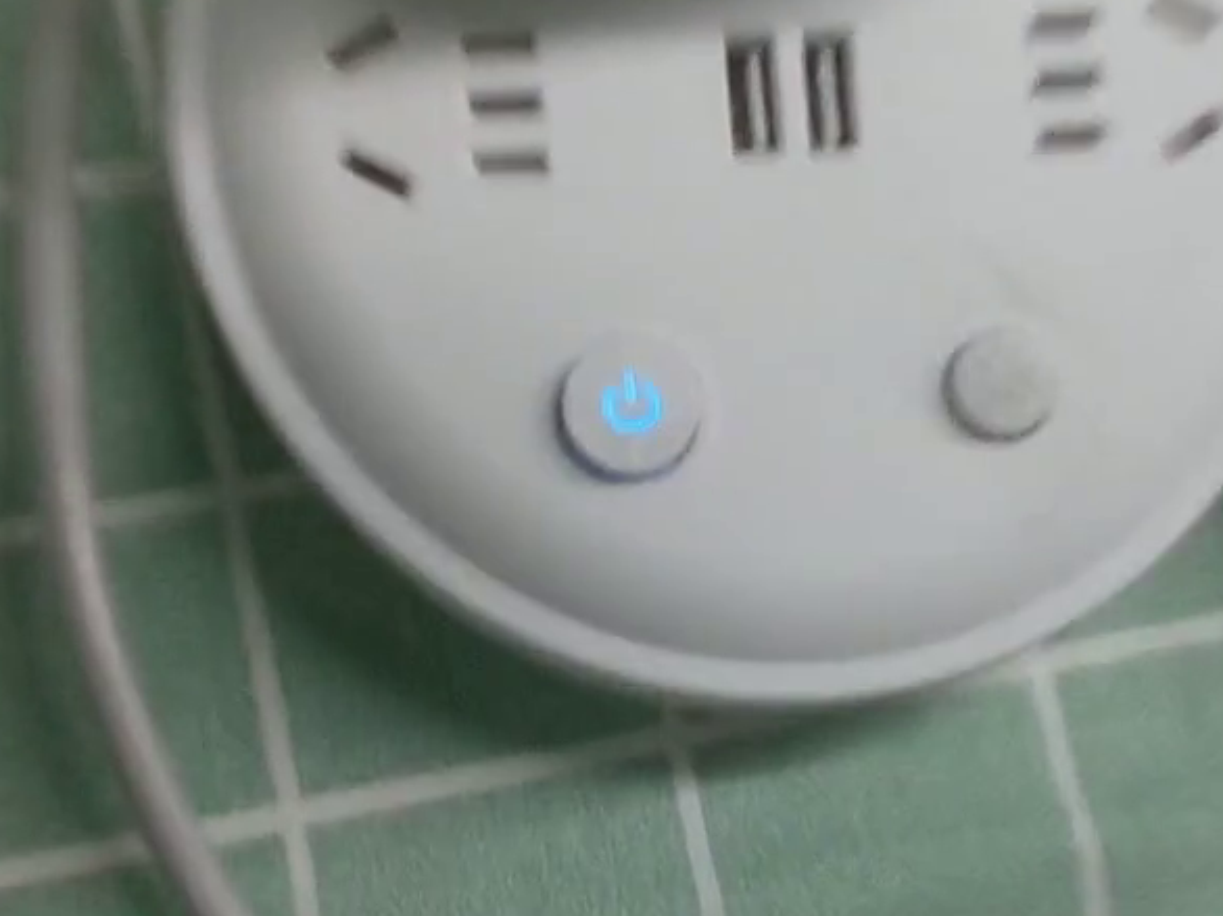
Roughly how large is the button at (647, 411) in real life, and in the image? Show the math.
True size: about 1.5 cm
Opposite edges: (560, 411), (702, 411)
Size in the image = 702 - 560 = 142 px
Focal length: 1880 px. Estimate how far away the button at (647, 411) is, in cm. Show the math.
Depth = focal length * true size / size in the image = 1880 * 1.5 / 142 = 19.9 cm
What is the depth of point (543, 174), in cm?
20.7
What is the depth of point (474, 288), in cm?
20.6
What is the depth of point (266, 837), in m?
0.233
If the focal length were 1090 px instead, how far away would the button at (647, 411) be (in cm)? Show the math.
Depth = focal length * true size / size in the image = 1090 * 1.5 / 142 = 11.5 cm
